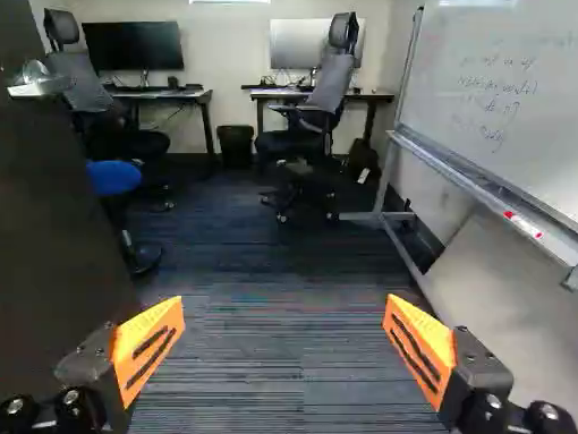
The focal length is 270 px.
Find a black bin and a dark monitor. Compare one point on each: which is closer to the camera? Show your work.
Black bin: pixel (236, 138), depth: about 281.7 cm
Dark monitor: pixel (120, 45), depth: about 237.0 cm
Compare the depths: 237.0 < 281.7
Answer: dark monitor
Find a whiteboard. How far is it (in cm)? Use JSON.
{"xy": [518, 87], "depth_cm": 77.4}
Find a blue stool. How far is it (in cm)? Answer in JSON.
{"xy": [115, 178], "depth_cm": 124.2}
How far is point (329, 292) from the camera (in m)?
1.44
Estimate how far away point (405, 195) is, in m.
2.13
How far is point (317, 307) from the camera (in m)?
1.36
